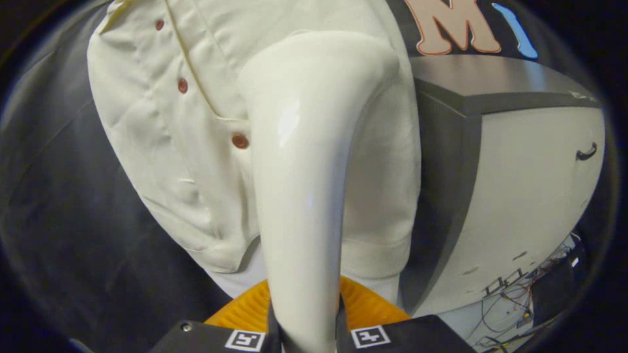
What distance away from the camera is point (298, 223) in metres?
0.073

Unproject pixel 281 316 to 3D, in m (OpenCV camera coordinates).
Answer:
(-0.015, 0.074, 0.078)

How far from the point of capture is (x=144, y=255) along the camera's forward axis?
0.938ft

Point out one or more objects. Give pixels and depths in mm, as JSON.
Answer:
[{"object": "shirt", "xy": [173, 117], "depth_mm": 169}]

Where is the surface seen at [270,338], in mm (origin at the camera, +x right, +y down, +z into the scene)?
(-18, 77, 63)

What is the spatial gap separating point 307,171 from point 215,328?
82mm

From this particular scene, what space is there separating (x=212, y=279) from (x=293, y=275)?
0.457 metres

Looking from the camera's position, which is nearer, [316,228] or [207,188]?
[316,228]

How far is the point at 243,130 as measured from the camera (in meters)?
0.177

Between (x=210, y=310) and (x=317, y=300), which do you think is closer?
(x=317, y=300)

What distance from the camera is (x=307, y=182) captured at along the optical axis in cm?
7.2

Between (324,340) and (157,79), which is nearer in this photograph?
(324,340)

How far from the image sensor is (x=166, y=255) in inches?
12.73

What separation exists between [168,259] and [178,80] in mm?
381

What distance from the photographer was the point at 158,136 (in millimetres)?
184

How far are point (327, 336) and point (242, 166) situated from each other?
17.2 cm

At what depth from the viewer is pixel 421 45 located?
32.8 centimetres

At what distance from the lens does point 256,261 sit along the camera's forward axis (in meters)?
0.257
